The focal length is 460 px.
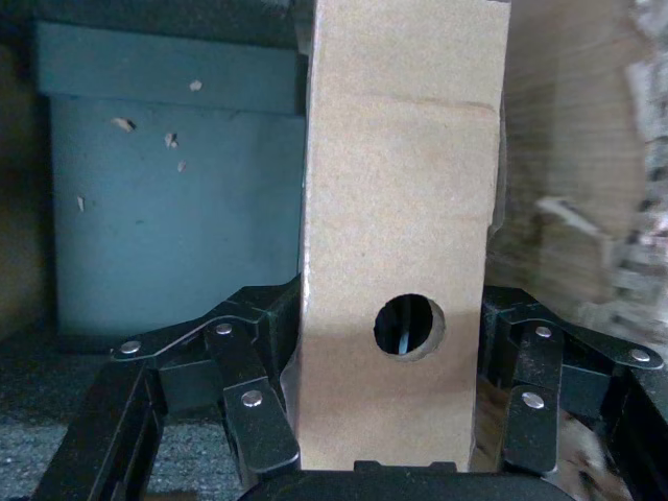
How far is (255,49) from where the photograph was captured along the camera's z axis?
0.287m

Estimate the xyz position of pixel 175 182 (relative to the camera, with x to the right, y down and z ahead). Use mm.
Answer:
(-102, -44, 299)

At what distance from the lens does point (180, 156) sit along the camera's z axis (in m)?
0.295

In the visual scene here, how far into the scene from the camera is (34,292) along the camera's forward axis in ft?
1.043

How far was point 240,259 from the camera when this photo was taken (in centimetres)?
31.6

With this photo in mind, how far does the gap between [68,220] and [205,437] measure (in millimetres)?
167

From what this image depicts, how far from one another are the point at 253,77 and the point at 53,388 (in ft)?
0.716

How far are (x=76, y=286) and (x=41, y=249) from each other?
0.123ft

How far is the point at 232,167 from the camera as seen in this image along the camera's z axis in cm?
30.0

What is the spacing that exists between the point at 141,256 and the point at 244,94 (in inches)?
4.97

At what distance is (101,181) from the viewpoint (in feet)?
0.970

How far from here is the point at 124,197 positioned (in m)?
0.299

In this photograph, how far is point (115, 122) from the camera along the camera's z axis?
0.287 m

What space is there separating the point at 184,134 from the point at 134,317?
0.426 feet

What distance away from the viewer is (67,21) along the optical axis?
270 mm

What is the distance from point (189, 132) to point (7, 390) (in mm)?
179

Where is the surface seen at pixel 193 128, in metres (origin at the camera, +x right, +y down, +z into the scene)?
(-0.088, -0.077, 0.292)

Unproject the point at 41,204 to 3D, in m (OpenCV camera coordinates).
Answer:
(-0.194, -0.031, 0.310)
